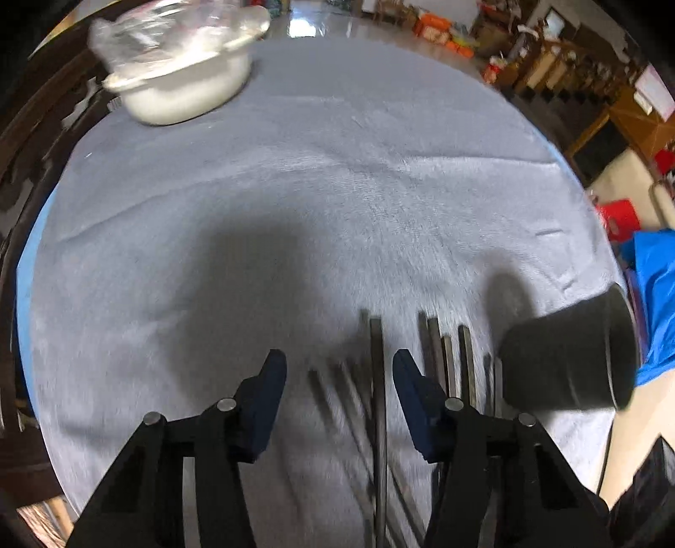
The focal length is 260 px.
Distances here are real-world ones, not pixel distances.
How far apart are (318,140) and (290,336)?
7.19 inches

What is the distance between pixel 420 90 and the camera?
0.29m

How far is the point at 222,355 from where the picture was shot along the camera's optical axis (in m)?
0.15

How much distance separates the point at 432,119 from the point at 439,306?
0.819ft

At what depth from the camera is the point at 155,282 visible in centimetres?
15.6

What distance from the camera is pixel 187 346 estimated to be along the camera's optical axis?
5.83 inches

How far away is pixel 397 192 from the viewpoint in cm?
21.2

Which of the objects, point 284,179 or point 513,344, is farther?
point 284,179

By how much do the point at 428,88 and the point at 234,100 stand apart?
0.29 m

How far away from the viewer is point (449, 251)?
0.660 feet

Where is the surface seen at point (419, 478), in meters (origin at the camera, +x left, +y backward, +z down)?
(-0.060, -0.142, 0.134)

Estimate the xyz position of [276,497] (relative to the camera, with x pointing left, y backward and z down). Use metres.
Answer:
(0.039, -0.125, 0.136)

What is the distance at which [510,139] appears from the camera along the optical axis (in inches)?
11.59

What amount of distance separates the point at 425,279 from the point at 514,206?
0.17 m

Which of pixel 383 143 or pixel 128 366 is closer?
pixel 128 366

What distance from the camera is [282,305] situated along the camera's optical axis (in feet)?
0.55

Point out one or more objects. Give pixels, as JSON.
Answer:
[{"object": "white pot", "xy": [182, 76]}, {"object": "cup", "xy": [565, 358]}]

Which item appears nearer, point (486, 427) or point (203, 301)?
point (486, 427)
